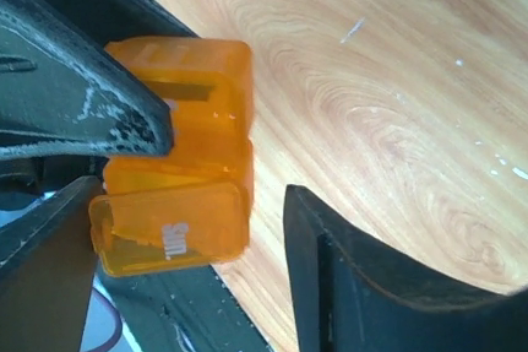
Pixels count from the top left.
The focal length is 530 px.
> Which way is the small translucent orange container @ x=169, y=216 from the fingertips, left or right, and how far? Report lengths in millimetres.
5 millimetres to the left.
